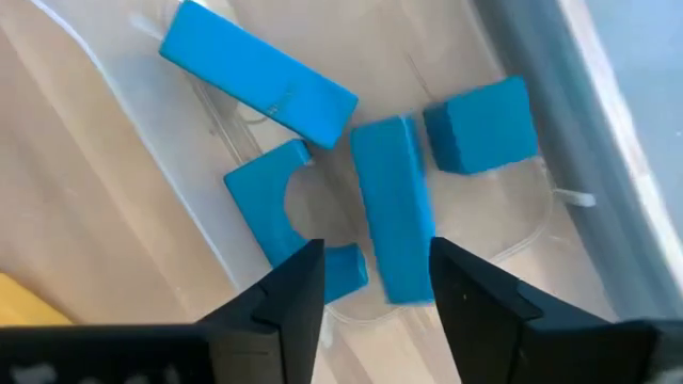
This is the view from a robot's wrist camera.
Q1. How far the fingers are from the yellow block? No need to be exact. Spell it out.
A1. Sixteen centimetres.

